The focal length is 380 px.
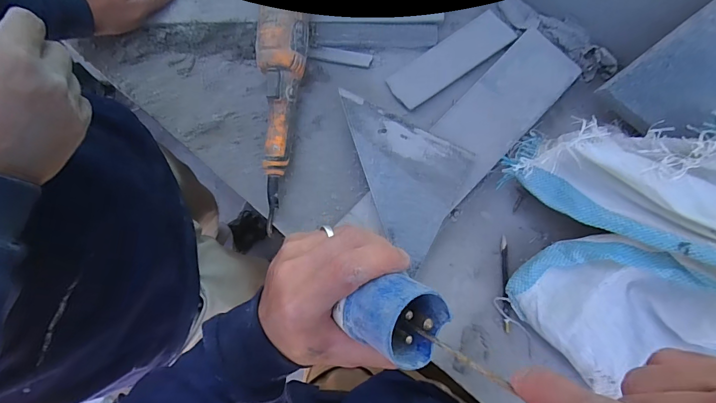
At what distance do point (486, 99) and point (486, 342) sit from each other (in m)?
0.320

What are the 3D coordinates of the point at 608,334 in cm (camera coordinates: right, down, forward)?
(28.6, 15.2, 43.5)

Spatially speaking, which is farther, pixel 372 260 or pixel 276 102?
pixel 276 102

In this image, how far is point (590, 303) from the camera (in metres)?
0.431

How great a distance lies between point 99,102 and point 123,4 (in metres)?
0.139

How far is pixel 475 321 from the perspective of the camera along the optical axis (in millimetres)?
503

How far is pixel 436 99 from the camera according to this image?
1.700 ft

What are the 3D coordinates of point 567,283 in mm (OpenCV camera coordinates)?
(244, 95, 443)

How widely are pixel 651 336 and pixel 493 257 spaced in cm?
18.8

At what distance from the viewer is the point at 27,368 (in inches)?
12.72

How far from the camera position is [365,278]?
20.7 centimetres

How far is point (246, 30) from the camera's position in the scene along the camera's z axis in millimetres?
527

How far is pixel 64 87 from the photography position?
0.804 feet

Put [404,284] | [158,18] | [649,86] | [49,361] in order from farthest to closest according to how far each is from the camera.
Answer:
[158,18]
[649,86]
[49,361]
[404,284]

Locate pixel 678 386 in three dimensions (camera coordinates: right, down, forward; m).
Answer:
(0.115, 0.066, 0.137)

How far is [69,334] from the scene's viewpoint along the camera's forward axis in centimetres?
34.6

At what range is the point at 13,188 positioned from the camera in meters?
0.228

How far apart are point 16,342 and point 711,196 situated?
2.058ft

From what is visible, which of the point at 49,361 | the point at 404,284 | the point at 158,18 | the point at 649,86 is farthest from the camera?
the point at 158,18

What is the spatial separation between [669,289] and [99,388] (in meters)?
0.612

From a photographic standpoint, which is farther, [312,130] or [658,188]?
[312,130]

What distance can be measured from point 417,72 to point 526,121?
15.9cm

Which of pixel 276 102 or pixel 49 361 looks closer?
pixel 49 361
